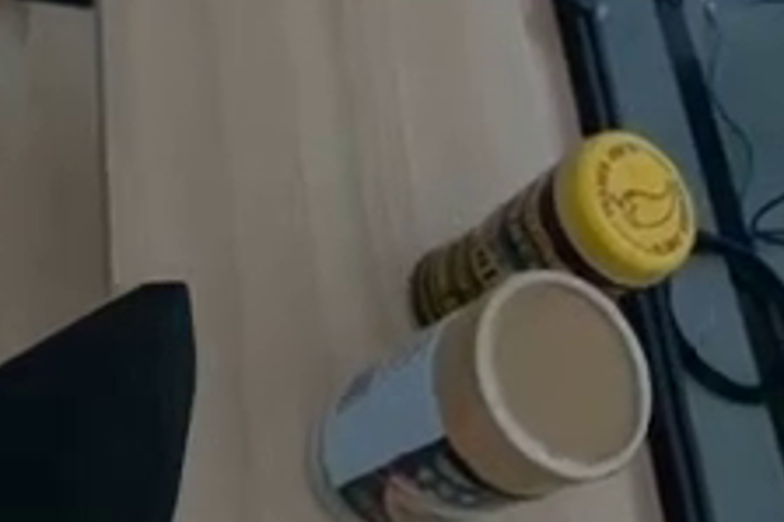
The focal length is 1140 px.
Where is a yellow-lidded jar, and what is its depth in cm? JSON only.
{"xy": [596, 222], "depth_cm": 35.3}
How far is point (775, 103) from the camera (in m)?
2.096
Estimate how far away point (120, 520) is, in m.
0.086
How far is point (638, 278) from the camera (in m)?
0.357
